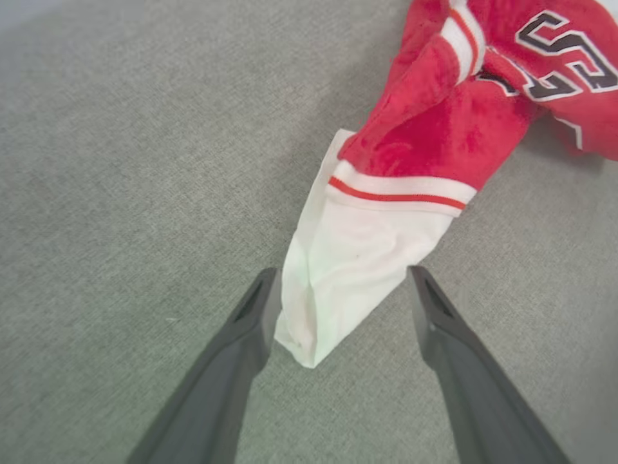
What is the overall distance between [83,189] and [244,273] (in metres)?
0.089

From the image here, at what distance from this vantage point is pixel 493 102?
0.172 m

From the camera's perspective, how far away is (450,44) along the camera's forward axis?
152 millimetres

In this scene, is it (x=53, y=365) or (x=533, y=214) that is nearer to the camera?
(x=53, y=365)

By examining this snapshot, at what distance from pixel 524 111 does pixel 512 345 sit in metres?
0.142

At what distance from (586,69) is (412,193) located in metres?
0.129

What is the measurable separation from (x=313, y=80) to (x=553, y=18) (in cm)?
14.8

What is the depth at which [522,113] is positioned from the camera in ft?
0.578

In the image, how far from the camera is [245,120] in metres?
0.183

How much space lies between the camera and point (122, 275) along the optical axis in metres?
0.154

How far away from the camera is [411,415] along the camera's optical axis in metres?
0.153

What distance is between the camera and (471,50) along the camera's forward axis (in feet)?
0.522

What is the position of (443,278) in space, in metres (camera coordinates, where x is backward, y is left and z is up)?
(-0.170, -0.075, -0.026)

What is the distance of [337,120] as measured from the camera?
0.189m

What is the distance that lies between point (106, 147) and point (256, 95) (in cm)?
8.3

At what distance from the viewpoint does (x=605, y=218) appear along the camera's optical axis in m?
0.201

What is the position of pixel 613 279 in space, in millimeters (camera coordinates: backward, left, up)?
(-193, -213, -34)

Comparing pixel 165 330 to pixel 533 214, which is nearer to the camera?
pixel 165 330

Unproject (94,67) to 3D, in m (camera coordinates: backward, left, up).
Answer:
(-0.180, 0.117, 0.090)

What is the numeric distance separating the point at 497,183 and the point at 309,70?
0.462 ft
